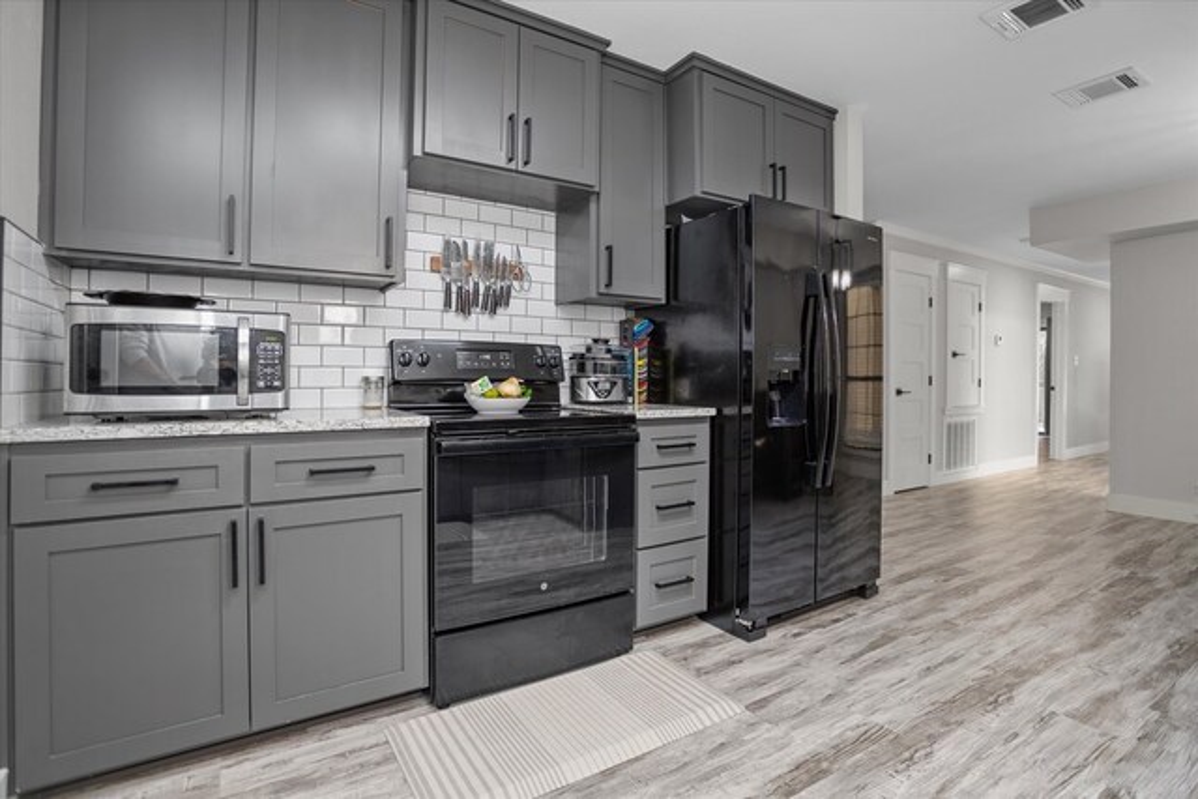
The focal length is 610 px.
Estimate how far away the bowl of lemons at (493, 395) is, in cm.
241.4
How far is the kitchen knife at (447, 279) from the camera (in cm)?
271.1
